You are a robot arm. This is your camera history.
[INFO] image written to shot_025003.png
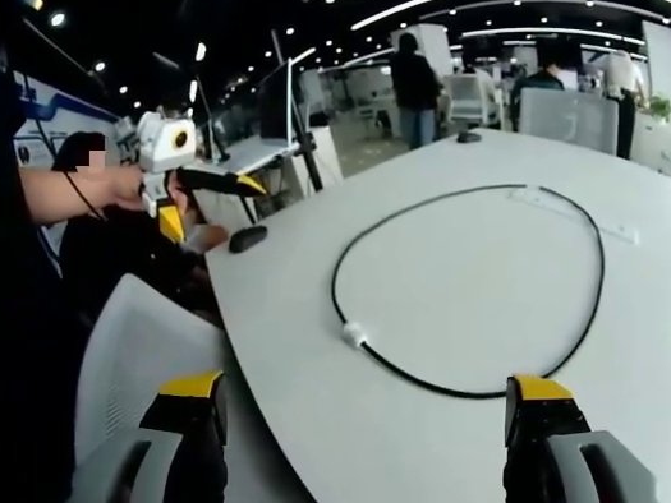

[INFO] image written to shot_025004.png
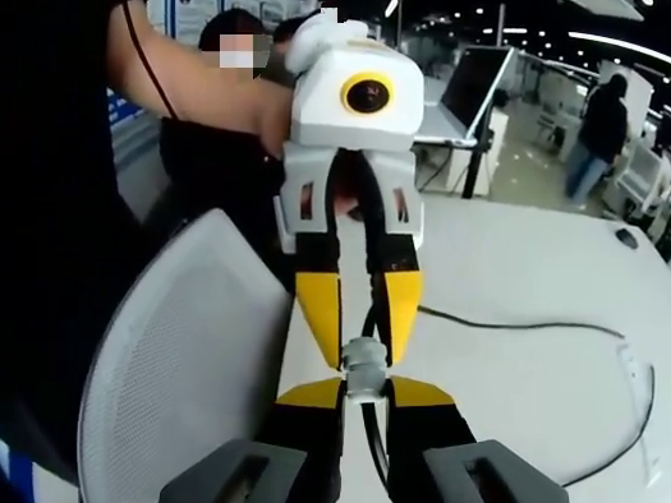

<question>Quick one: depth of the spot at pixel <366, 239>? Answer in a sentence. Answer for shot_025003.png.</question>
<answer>The camera is separated from the spot at pixel <366, 239> by 48.8 centimetres.</answer>
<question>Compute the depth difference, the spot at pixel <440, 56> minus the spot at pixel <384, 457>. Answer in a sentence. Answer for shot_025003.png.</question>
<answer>Seen from the camera, the spot at pixel <440, 56> lies further off than the spot at pixel <384, 457> by about 350.4 centimetres.</answer>
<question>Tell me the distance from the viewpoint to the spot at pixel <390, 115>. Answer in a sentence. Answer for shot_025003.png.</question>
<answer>The camera sees the spot at pixel <390, 115> at a depth of 396.7 centimetres.</answer>
